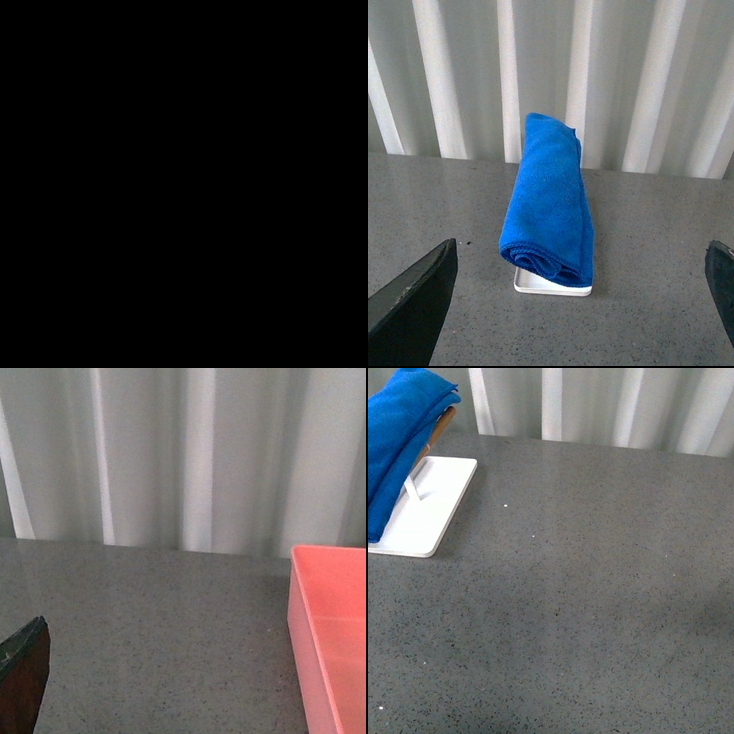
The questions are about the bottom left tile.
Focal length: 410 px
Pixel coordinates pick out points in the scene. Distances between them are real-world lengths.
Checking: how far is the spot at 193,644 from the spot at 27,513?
~14.8 inches

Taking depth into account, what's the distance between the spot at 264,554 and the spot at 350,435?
~9.8 inches

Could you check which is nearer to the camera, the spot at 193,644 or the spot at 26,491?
the spot at 193,644

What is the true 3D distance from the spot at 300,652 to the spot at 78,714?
~9.4 inches

